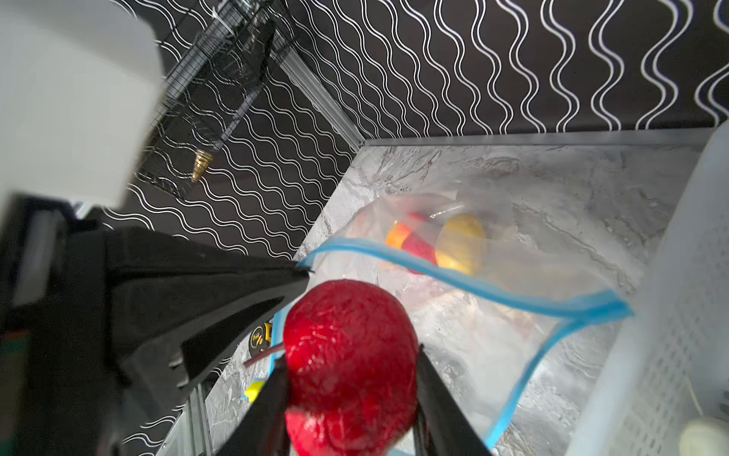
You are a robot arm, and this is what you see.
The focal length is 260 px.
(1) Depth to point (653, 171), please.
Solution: 27.2 centimeters
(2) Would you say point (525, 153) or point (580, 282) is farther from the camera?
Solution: point (525, 153)
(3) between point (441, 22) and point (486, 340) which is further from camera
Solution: point (441, 22)
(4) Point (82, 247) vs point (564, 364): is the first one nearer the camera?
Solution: yes
